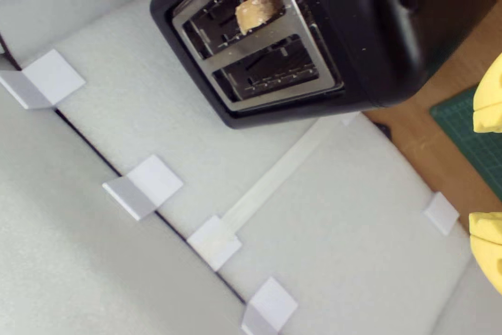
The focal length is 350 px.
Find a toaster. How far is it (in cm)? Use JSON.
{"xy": [370, 38], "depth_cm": 30.3}
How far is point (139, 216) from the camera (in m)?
0.527
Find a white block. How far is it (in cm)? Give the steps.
Position in the image: (440, 212)
Endpoints: (431, 201), (453, 226)
Span in pixels = sqrt((453 - 431)**2 + (226 - 201)**2) = 33 px
True span ~ 7.7 cm
Distance from the camera = focal length * true span / span in pixels = 350 * 7.7 / 33 = 81.7 cm
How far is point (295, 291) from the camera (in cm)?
61.5
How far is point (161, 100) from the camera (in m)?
0.593
